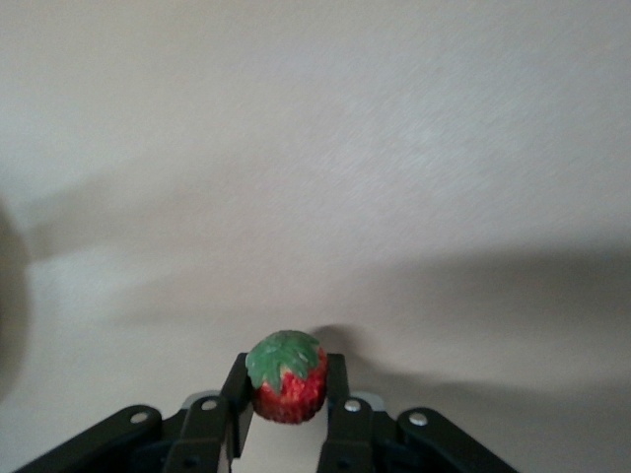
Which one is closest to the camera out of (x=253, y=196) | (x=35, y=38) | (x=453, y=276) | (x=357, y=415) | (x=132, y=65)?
(x=357, y=415)

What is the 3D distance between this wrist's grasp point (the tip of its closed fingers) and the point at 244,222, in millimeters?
73

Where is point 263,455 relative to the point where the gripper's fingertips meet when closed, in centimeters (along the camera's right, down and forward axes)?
(-1.6, 4.7, 2.1)

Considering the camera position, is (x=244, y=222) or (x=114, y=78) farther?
(x=114, y=78)

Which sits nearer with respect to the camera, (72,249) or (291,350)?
(291,350)

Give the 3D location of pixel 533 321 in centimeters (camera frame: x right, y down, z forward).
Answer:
(7.6, 2.9, 13.3)

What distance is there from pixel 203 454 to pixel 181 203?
133 millimetres

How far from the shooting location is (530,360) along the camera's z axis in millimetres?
134

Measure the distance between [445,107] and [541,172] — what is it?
0.04 m

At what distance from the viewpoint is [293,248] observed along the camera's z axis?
0.558 ft

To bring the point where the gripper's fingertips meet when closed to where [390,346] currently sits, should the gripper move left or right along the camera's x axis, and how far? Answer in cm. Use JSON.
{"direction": "right", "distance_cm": 4.0}

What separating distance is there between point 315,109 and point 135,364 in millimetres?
174

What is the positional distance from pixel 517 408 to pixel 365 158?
10.9 cm

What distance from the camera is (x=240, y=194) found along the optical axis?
0.589 ft

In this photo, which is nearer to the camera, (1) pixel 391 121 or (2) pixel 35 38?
(1) pixel 391 121

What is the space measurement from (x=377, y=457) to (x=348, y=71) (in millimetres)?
137

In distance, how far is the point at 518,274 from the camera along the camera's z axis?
134mm

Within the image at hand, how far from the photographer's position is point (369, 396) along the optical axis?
5.90 inches

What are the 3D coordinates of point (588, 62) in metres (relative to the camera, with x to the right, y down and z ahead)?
(0.086, -0.056, 0.121)

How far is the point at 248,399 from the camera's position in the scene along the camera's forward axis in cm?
14.0

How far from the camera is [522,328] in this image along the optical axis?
13.5cm

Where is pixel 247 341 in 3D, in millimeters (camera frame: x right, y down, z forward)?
(-34, 50, 184)

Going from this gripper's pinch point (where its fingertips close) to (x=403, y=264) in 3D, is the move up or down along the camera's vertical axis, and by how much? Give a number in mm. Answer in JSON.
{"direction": "up", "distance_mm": 49}

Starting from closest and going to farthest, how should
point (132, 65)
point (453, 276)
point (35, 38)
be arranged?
1. point (453, 276)
2. point (132, 65)
3. point (35, 38)

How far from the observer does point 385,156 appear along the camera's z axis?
150 millimetres

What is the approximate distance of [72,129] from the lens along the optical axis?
226 millimetres

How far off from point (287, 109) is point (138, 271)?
0.12m
